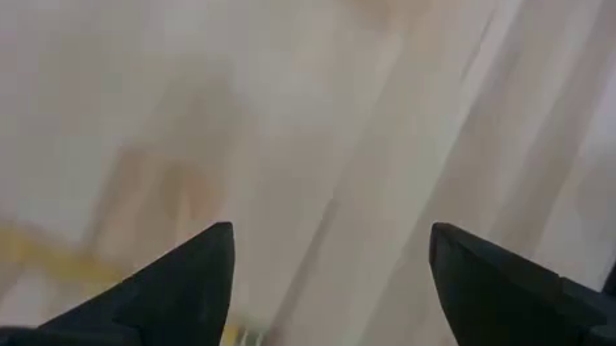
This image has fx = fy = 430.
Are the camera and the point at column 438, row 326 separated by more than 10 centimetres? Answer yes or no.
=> Yes
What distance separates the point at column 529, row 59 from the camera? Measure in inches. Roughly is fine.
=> 8 inches
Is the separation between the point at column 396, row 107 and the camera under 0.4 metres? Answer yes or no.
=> Yes
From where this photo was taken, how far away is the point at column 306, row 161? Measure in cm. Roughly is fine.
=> 18 centimetres
